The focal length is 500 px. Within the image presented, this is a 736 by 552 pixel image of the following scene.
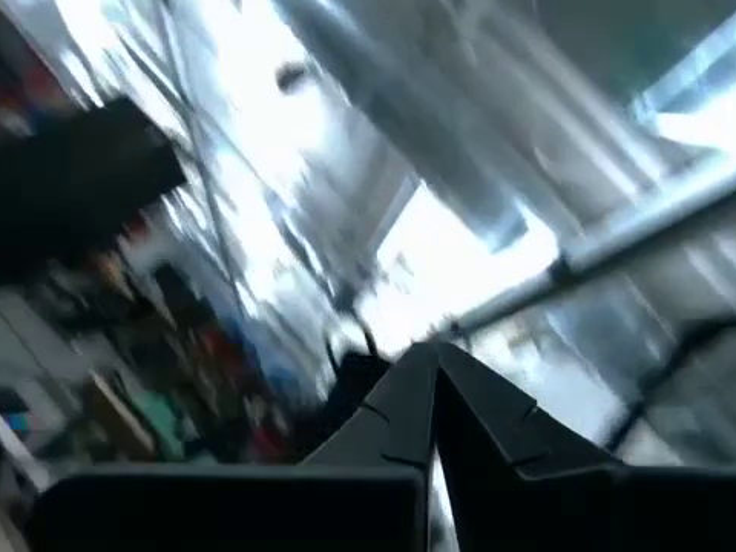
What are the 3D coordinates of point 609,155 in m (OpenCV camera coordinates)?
(0.974, -0.485, 1.951)

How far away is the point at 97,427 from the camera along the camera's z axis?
5.708ft

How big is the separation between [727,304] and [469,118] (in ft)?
4.54

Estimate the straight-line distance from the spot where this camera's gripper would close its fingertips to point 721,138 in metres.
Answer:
2.00

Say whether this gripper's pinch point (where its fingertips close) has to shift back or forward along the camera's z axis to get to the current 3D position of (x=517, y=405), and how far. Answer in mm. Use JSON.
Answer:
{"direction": "back", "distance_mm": 36}

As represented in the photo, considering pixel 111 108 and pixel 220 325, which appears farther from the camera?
pixel 220 325

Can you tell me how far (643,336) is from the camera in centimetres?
237.2

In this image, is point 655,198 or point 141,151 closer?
point 655,198

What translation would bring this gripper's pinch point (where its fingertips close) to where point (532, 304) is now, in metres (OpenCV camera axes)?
(0.859, 0.131, 2.480)

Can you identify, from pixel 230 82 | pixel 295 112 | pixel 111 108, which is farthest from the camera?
pixel 230 82

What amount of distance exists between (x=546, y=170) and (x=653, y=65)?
0.62 metres

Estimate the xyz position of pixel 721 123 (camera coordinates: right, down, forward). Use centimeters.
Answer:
(120.0, -51.8, 161.5)

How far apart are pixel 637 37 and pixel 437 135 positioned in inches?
41.36

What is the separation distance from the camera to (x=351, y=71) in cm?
269.3

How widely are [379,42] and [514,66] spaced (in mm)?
745

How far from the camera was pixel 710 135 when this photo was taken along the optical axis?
165.8 cm

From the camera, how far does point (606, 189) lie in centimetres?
203.4

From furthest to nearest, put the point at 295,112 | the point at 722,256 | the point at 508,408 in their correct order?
the point at 295,112, the point at 722,256, the point at 508,408

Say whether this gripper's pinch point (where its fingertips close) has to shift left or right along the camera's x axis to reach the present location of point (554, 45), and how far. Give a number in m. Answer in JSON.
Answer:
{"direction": "right", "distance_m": 0.703}

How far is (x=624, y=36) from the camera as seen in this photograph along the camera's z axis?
1684 mm

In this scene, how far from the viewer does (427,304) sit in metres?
3.38

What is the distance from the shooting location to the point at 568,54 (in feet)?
6.08

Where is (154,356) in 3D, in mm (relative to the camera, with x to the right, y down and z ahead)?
(-2099, 794, 4974)

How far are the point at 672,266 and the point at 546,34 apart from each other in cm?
110.1

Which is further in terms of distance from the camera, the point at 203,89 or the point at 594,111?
the point at 203,89

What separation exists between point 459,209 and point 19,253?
7.969 ft

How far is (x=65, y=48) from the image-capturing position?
3684 millimetres
